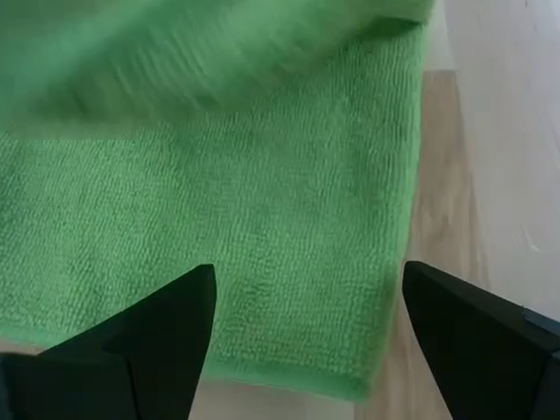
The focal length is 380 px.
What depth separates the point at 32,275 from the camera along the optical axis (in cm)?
13.2

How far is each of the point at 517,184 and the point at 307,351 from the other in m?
0.10

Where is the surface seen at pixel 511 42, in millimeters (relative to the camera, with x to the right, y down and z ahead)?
(95, -69, 156)

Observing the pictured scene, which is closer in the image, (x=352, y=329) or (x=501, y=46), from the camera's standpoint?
(x=352, y=329)

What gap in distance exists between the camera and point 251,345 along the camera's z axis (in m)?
0.12

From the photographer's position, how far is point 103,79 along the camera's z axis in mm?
154

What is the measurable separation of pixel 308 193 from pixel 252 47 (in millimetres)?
68

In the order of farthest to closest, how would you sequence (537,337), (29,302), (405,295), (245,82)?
(245,82) → (29,302) → (405,295) → (537,337)

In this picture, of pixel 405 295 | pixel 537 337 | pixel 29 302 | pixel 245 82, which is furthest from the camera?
pixel 245 82

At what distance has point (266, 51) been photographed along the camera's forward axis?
15.8 centimetres

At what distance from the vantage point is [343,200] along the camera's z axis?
0.14 meters

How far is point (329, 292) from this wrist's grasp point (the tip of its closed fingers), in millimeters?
19

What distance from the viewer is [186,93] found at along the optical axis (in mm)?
154

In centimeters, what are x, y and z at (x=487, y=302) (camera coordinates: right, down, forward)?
(4.3, 1.9, 7.8)

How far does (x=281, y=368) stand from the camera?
0.12 m

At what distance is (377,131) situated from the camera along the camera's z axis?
143mm

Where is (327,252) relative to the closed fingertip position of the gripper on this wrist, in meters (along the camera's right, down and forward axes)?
(0.008, -0.006, 0.021)

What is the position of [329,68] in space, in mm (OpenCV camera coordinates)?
(20, -58, 156)

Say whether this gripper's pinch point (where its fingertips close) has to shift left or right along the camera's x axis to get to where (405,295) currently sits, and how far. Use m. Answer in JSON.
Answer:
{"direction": "right", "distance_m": 0.027}

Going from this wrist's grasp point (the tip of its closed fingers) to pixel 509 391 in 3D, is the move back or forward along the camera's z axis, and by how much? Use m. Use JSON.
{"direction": "back", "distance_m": 0.044}

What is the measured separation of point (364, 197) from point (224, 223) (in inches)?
2.00

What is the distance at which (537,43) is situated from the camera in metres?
0.15

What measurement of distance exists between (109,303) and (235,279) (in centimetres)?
4.4

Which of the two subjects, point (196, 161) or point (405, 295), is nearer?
point (405, 295)

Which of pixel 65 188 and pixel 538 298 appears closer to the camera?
pixel 538 298

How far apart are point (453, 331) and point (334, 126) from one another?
0.09 meters

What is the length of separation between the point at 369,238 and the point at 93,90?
0.12 meters
